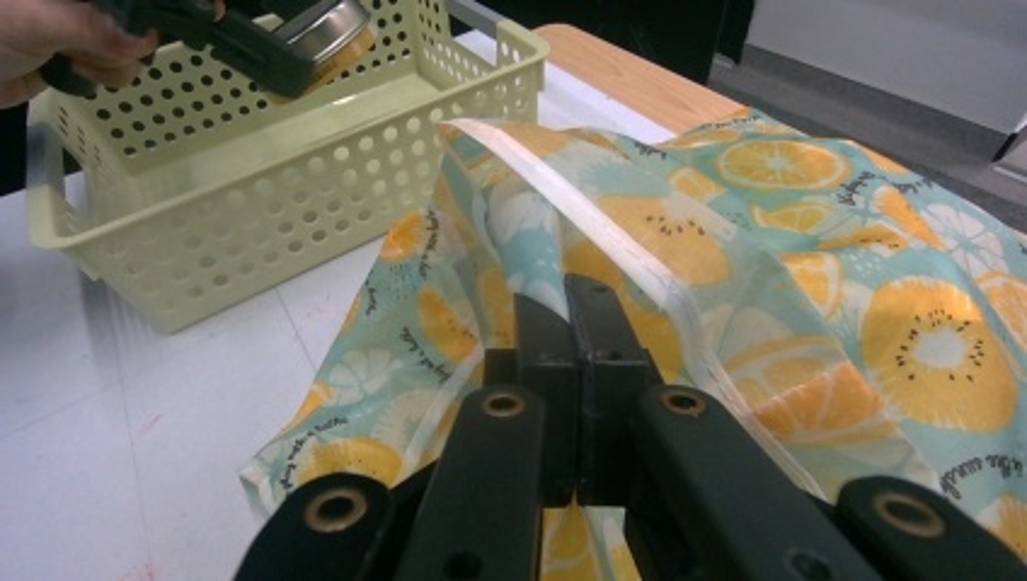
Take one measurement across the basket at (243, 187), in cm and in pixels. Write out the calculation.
Actual span ≈ 29.2 cm
Edge pixels: (34, 241), (544, 44)
Span in pixels = √((544 - 34)² + (241 - 44)²) = 547 px
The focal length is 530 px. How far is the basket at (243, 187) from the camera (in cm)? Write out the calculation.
Depth = focal length · actual span / span in pixels = 530 · 29.2 / 547 = 28.3 cm
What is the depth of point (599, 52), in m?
0.52
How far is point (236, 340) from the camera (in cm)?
29.8
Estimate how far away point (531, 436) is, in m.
0.07
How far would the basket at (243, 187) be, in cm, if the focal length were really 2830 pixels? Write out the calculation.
Depth = focal length · actual span / span in pixels = 2830 · 29.2 / 547 = 151.1 cm
